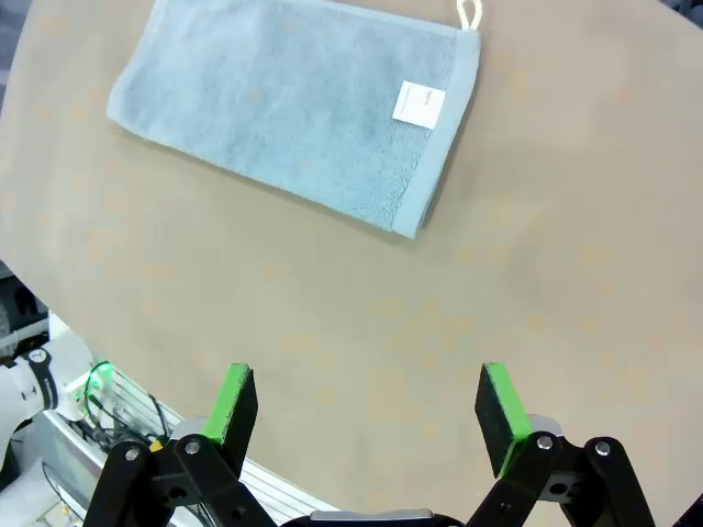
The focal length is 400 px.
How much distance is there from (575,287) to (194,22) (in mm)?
431

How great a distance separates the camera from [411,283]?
12.77 inches

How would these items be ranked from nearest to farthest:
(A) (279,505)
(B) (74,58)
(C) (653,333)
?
(C) (653,333) < (B) (74,58) < (A) (279,505)

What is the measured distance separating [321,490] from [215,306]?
23.6 centimetres

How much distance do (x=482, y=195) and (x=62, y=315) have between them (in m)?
0.591

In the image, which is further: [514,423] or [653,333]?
[653,333]

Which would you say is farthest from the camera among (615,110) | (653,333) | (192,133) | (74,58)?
(74,58)

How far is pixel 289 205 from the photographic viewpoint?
13.44 inches

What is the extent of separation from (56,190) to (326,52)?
0.423 m

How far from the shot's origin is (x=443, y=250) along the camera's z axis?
1.019 ft

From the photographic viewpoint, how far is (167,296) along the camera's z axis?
40.8 cm

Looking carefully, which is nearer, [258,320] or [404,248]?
[404,248]

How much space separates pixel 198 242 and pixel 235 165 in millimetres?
89

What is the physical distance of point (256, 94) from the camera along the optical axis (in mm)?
326

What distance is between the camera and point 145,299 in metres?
0.420

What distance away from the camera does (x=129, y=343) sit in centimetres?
44.8

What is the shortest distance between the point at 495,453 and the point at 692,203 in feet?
0.945

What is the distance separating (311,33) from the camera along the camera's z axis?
300 mm

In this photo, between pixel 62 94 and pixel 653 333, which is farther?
pixel 62 94

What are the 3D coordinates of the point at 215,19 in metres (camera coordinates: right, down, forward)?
(-0.135, -0.248, 0.320)

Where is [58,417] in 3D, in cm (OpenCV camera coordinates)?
(-71.4, 35.3, 73.3)

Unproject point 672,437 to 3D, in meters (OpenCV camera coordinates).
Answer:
(0.315, 0.163, 0.276)

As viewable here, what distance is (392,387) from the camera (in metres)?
0.350
